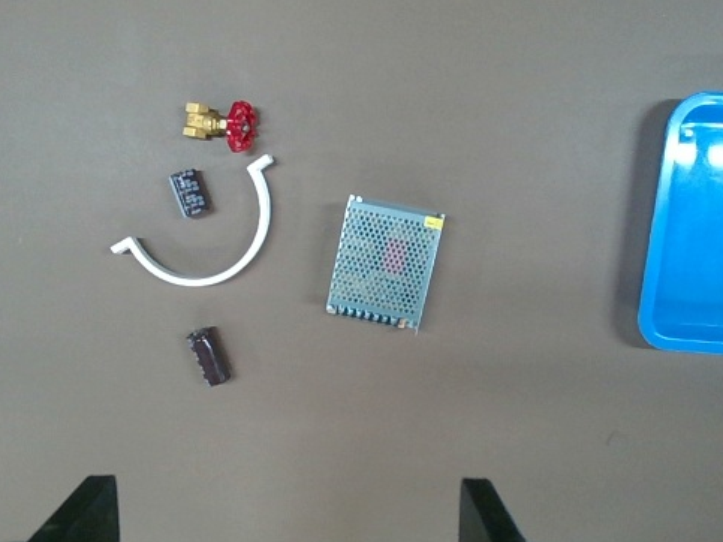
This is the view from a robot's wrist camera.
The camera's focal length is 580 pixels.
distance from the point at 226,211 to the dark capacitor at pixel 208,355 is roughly 15.9 cm
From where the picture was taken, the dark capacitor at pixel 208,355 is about 62.6 cm away.
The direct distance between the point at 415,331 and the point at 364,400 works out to 9.8 cm.
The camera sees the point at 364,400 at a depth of 65.8 cm.
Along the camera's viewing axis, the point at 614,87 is 62.4 cm out.
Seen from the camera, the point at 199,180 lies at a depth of 62.3 cm.
